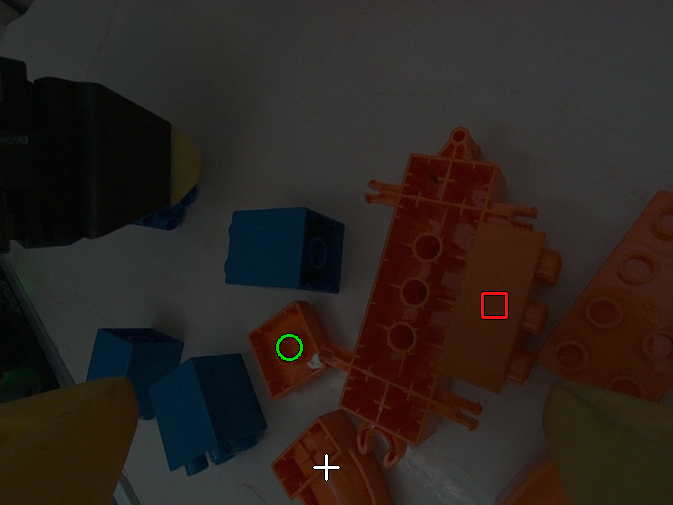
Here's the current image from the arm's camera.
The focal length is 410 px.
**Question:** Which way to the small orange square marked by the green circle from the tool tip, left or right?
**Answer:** left

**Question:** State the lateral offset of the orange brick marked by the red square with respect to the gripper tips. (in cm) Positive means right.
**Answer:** 4.5

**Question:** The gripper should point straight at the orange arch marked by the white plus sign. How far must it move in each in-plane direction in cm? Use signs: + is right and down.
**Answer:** -0.5, 6.8

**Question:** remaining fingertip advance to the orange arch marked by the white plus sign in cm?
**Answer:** 3.2

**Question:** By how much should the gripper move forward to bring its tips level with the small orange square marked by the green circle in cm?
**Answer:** 7.4

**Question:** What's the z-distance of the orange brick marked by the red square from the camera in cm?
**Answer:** 11.9

